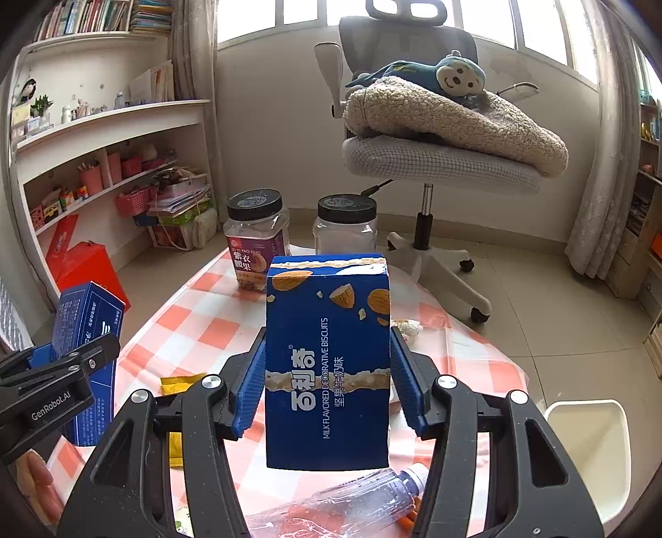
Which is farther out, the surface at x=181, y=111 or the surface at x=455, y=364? The surface at x=181, y=111.
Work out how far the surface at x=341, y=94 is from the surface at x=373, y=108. ~375 mm.
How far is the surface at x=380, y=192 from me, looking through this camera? ~1202 mm.
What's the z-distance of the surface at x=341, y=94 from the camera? ~666 mm.
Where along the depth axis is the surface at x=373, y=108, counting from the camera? ~396 mm.
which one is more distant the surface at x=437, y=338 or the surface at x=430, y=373 The surface at x=437, y=338.
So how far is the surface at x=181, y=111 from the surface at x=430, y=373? ~1314 mm.
